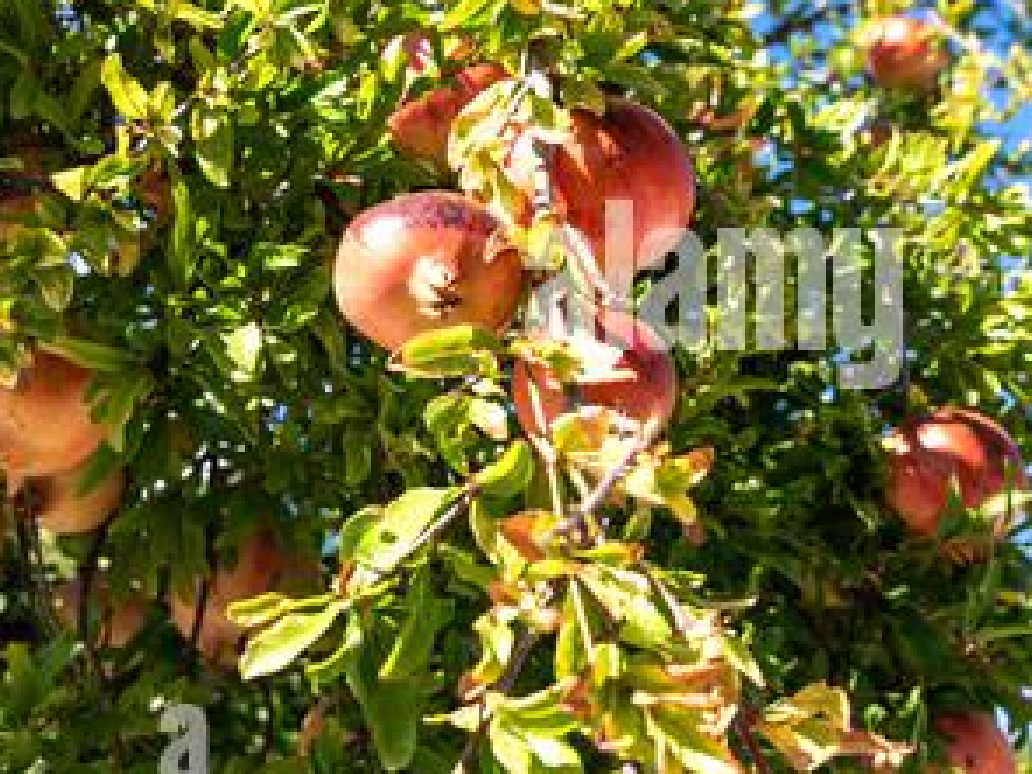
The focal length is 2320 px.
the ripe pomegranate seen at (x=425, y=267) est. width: 0.09 metres.
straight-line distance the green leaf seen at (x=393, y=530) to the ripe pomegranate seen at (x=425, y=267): 0.15 metres.
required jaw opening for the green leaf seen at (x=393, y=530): 0.02 metres.
